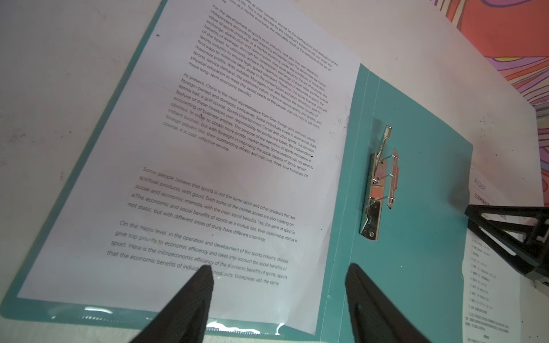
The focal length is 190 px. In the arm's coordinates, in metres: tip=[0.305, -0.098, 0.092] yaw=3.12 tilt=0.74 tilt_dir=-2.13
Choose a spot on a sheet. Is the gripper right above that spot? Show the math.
Sheet: at (206, 182)
Where the gripper would land: (235, 245)
Gap right in the picture ≈ -0.025 m
Gap up in the picture ≈ 0.050 m
Picture right, in the arm's axes = (cos(yaw), sin(yaw)) = (cos(3.12), sin(3.12)) = (-1.000, 0.022)
Picture up, in the arm's axes = (-sin(yaw), cos(yaw)) = (-0.022, -1.000)
Move = gap right · picture right + gap up · picture up = -0.025 · (-1.000, 0.022) + 0.050 · (-0.022, -1.000) = (0.024, -0.051) m
New position = tip + move = (0.305, -0.098) + (0.024, -0.051) = (0.329, -0.149) m
Length of the move = √(0.024² + (-0.051)²) = 0.056 m
Lined up (within 0.02 m)? 0.056 ≥ 0.02, so no
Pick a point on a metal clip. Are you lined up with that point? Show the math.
Metal clip: at (378, 174)
Where the gripper would land: (235, 245)
Gap right in the picture ≈ 0.183 m
Gap up in the picture ≈ 0.066 m
Picture right, in the arm's axes = (cos(yaw), sin(yaw)) = (cos(3.12), sin(3.12)) = (-1.000, 0.022)
Picture up, in the arm's axes = (-sin(yaw), cos(yaw)) = (-0.022, -1.000)
Move = gap right · picture right + gap up · picture up = 0.183 · (-1.000, 0.022) + 0.066 · (-0.022, -1.000) = (-0.184, -0.062) m
New position = tip + move = (0.305, -0.098) + (-0.184, -0.062) = (0.121, -0.160) m
Length of the move = √((-0.184)² + (-0.062)²) = 0.194 m
Lined up (within 0.02 m)? 0.194 ≥ 0.02, so no
